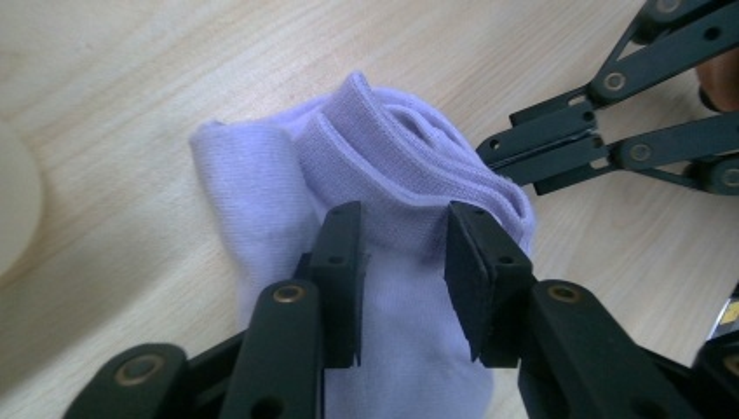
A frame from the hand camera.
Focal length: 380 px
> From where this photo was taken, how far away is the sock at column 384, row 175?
0.093 m
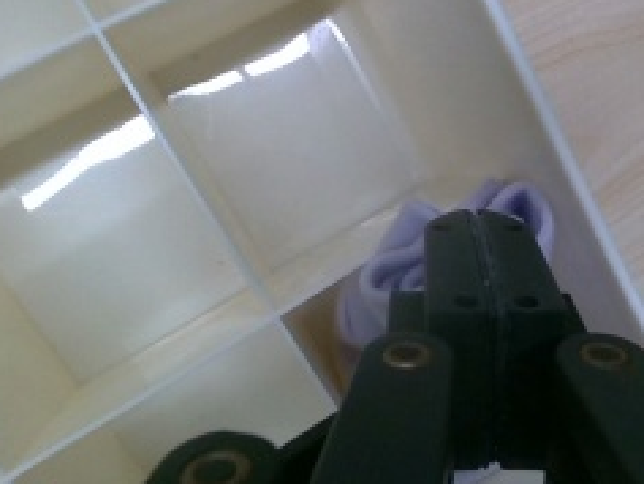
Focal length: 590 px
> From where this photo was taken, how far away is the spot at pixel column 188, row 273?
0.166 m
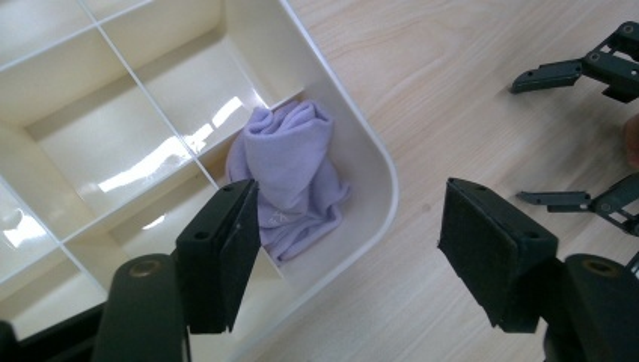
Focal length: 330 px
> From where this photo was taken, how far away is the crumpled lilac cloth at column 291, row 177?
0.142 m
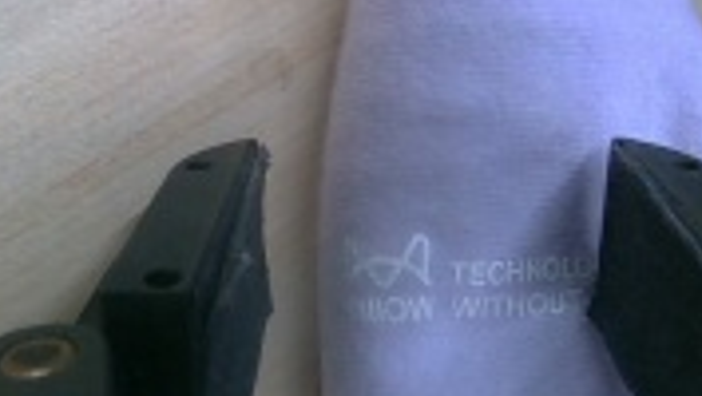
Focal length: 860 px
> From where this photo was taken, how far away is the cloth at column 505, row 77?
0.092 m
